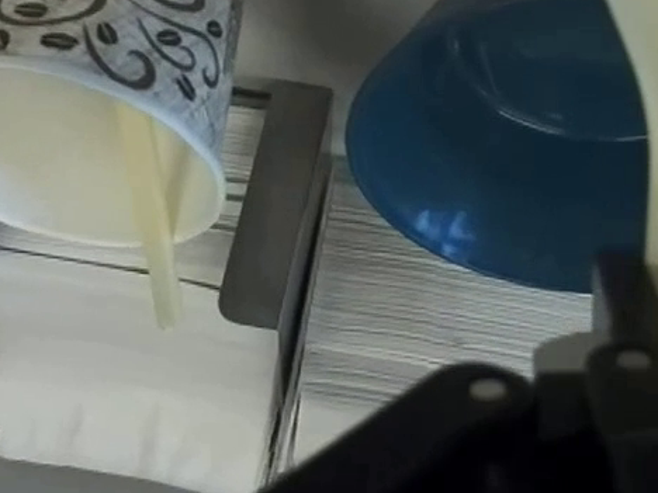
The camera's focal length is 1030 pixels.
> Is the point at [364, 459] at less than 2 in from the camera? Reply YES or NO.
NO
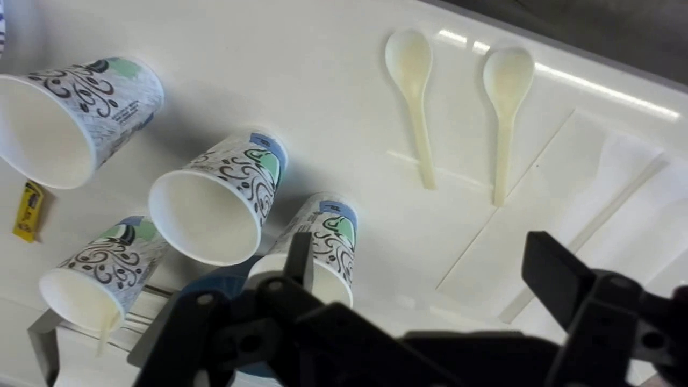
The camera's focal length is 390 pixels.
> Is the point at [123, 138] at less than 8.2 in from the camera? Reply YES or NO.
NO
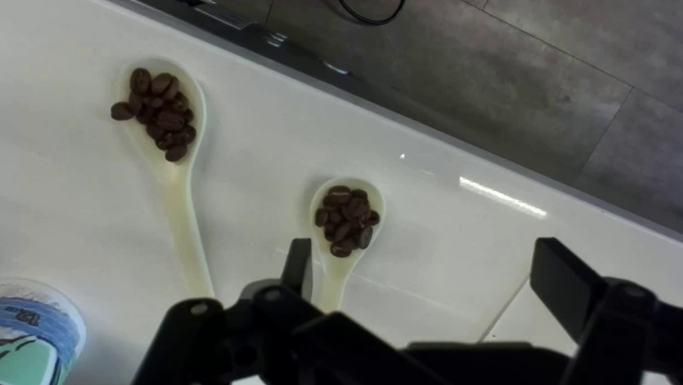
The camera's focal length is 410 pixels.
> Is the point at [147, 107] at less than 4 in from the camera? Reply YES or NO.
NO
